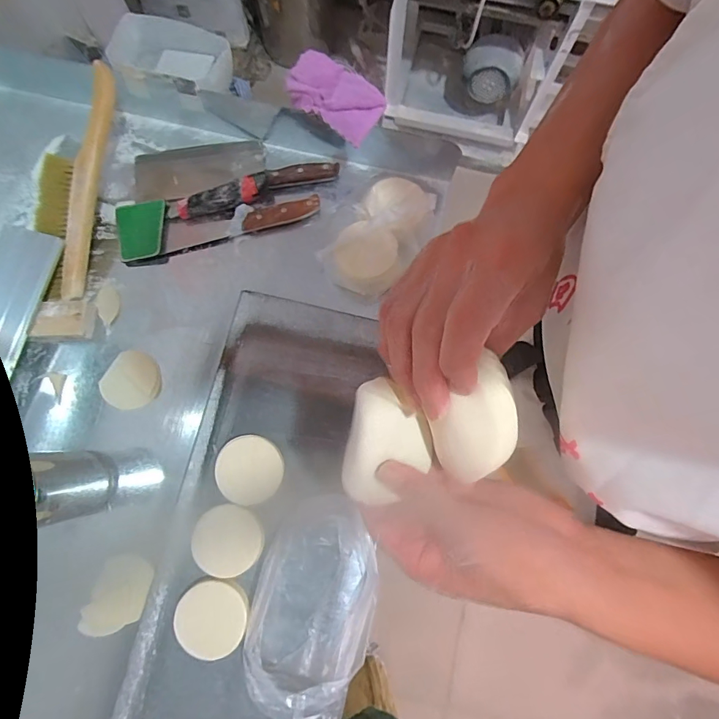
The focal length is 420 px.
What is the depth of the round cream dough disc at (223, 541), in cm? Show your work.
Opposite edges: (227, 503), (227, 579)
True size ≈ 9.9 cm
Size in the image = 579 - 503 = 76 px
Distance from the camera = focal length * true size / size in the image = 420 * 9.9 / 76 = 54.7 cm
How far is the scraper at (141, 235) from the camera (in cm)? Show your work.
Opposite edges: (141, 202), (141, 260)
True size ≈ 8.9 cm
Size in the image = 260 - 202 = 58 px
Distance from the camera = focal length * true size / size in the image = 420 * 8.9 / 58 = 64.4 cm
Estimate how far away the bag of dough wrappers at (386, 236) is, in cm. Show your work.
Opposite edges: (417, 184), (343, 288)
True size ≈ 18.5 cm
Size in the image = sqrt((417 - 343)^2 + (288 - 184)^2) = 128 px
Distance from the camera = focal length * true size / size in the image = 420 * 18.5 / 128 = 60.7 cm
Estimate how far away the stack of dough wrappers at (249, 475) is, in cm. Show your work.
Opposite edges: (249, 434), (249, 507)
True size ≈ 9.6 cm
Size in the image = 507 - 434 = 73 px
Distance from the camera = focal length * true size / size in the image = 420 * 9.6 / 73 = 55.2 cm
